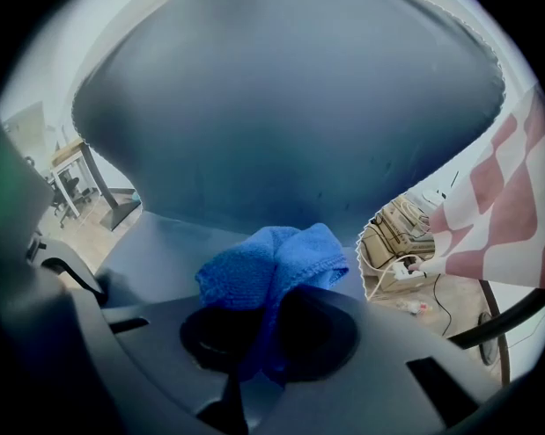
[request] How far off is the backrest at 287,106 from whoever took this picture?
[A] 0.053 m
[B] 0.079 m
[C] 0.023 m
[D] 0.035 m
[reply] [B] 0.079 m
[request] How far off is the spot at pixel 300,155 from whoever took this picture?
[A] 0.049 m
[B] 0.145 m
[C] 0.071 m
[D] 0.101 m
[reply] [D] 0.101 m
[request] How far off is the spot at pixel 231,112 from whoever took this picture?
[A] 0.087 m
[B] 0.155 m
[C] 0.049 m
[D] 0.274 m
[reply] [A] 0.087 m
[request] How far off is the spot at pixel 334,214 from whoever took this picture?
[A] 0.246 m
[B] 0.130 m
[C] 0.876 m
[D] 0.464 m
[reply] [B] 0.130 m
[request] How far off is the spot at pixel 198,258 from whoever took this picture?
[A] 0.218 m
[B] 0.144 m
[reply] [B] 0.144 m
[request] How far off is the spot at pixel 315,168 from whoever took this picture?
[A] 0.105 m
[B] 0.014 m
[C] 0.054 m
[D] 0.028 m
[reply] [A] 0.105 m
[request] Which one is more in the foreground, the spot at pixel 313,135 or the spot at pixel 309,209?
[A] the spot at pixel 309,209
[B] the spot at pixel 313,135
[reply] [B] the spot at pixel 313,135
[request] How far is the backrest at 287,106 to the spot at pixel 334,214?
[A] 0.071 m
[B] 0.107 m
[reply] [B] 0.107 m
